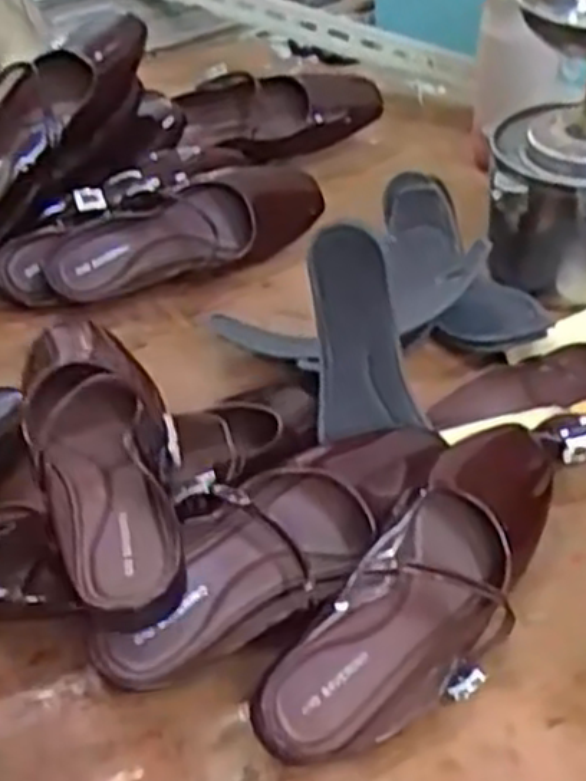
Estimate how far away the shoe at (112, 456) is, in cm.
57.1
